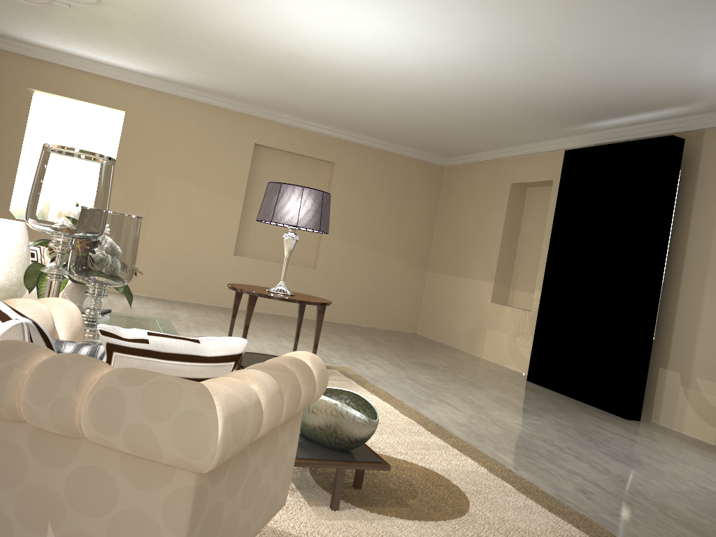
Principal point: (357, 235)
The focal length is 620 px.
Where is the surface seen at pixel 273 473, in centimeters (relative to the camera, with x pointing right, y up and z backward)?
(-19, -53, -137)

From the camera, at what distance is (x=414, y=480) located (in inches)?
92.4

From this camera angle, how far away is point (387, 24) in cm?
408

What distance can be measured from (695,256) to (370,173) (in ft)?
13.5

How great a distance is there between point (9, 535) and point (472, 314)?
6.33 meters

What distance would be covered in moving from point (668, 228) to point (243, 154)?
14.9 feet

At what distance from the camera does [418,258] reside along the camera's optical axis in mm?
8120

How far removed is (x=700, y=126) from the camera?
15.4ft

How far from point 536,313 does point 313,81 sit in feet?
10.2

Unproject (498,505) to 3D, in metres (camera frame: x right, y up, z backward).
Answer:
(0.51, -0.98, -2.25)

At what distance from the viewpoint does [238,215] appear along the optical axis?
7.20m

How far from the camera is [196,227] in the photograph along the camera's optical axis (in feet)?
23.1

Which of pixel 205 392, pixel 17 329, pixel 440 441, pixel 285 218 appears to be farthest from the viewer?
pixel 285 218

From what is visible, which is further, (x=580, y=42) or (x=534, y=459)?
(x=580, y=42)

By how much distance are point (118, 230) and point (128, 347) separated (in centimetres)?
127

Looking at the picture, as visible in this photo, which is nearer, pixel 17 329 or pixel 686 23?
pixel 17 329

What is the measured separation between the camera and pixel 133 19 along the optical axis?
4921 millimetres

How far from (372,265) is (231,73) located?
3.05 metres

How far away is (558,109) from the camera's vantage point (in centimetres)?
525

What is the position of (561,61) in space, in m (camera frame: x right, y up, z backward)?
(1.38, 1.17, -4.18)

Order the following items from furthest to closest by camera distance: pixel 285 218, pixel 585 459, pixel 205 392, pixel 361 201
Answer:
pixel 361 201 > pixel 285 218 > pixel 585 459 > pixel 205 392

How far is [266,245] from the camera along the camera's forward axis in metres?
7.49

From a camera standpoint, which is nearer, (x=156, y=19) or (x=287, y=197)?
(x=287, y=197)
